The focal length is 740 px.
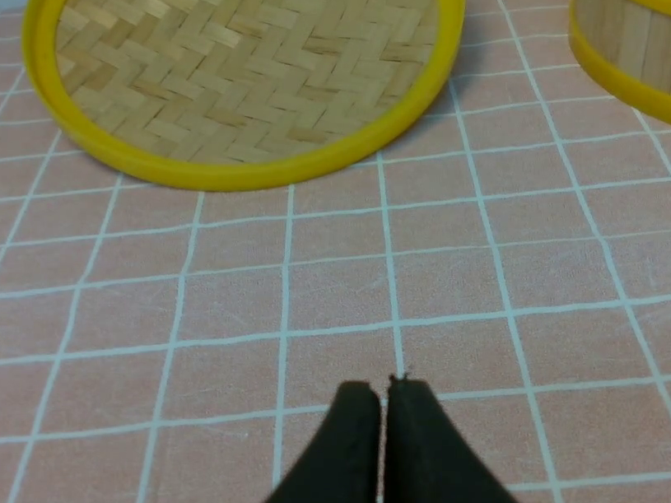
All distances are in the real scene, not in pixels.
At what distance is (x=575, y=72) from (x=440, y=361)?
24.2 centimetres

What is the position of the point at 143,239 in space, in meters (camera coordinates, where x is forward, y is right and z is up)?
(0.355, -0.090, 0.006)

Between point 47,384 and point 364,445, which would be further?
point 47,384

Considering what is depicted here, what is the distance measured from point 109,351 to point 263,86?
17.8 cm

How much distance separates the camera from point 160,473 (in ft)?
0.859

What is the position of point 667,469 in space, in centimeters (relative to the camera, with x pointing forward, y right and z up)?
(24.9, 11.3, -7.4)

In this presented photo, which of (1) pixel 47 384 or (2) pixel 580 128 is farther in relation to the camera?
(2) pixel 580 128

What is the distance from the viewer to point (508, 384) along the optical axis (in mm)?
279

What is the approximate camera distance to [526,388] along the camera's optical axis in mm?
278

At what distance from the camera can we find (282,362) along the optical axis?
295mm

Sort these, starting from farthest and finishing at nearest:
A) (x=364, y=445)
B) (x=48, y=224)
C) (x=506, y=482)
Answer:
(x=48, y=224), (x=506, y=482), (x=364, y=445)

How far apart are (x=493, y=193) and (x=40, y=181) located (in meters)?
0.233

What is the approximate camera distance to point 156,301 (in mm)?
323

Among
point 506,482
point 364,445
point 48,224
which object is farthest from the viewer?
point 48,224

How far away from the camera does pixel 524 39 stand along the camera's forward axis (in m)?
0.482

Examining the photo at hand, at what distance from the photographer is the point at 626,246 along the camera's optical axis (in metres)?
0.332

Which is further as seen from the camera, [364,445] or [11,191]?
[11,191]

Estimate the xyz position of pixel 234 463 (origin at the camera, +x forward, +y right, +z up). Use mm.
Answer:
(263, -35, -74)

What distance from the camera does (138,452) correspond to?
0.269 meters

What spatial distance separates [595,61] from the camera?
0.430 meters

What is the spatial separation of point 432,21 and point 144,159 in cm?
18.5

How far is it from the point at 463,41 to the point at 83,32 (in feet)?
0.764

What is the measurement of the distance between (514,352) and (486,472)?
0.210 metres
